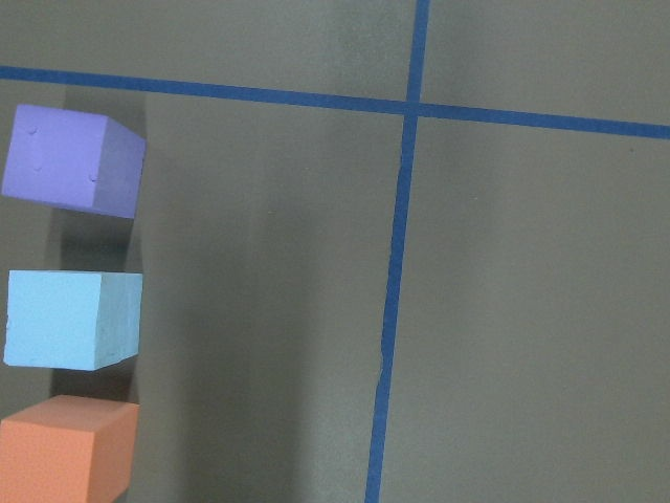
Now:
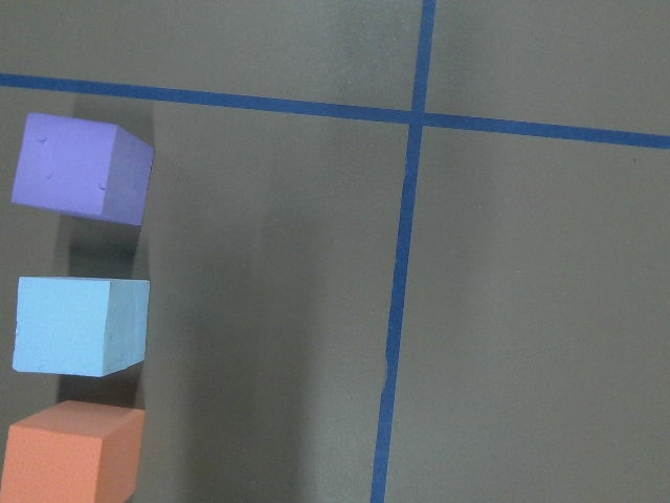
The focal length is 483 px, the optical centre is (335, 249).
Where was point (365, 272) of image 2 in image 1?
[360, 265]
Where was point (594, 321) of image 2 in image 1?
[590, 313]
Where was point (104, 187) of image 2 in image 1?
[95, 179]
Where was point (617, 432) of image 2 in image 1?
[613, 425]
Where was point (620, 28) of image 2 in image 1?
[618, 17]
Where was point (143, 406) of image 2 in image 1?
[137, 400]
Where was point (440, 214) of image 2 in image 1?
[435, 206]
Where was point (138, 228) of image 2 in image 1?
[131, 222]
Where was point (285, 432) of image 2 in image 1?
[279, 425]
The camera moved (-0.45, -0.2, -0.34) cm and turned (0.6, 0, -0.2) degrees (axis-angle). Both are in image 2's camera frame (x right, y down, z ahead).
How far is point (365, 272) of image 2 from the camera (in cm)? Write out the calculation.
Same point in image 1: (360, 265)
Lens distortion: small
With the camera's turn undone = (360, 265) rotated by (-0.6, 0, 0.2) degrees = (360, 270)
Disparity in x = 360 − 365 = -5 px, too small to triangulate
Estimated depth ≈ 36.4 cm
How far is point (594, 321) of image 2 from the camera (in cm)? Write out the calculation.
Same point in image 1: (590, 313)
Lens distortion: small
With the camera's turn undone = (590, 313) rotated by (-0.6, 0, 0.2) degrees = (590, 319)
Disparity in x = 590 − 594 = -4 px, too small to triangulate
Estimated depth ≈ 35.7 cm
